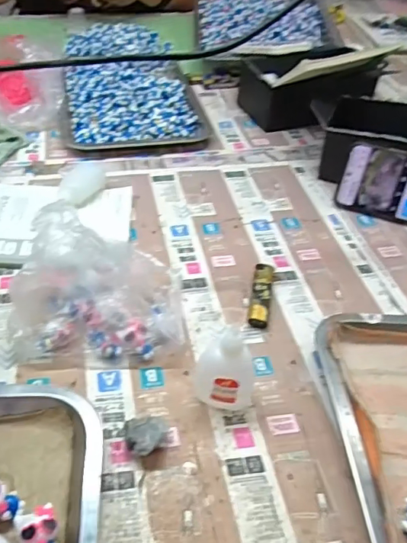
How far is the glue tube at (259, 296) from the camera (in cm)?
48.7
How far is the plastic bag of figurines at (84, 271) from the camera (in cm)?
43.1
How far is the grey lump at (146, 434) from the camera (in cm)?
36.6
